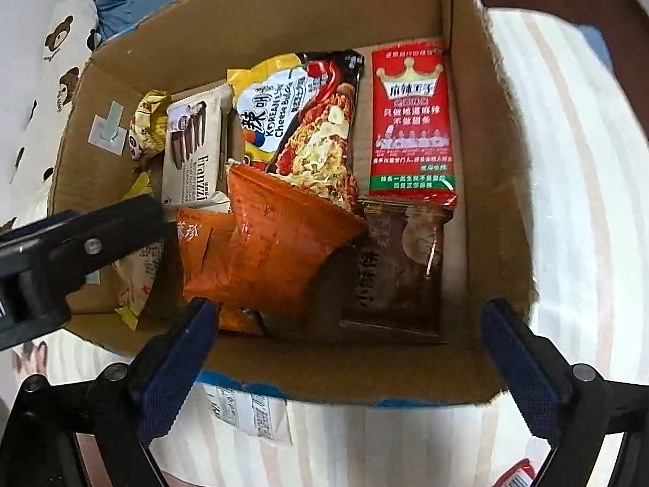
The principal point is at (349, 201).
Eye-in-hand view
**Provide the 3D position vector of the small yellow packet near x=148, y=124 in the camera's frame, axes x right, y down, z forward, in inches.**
(-7.1, -2.9, 10.4)

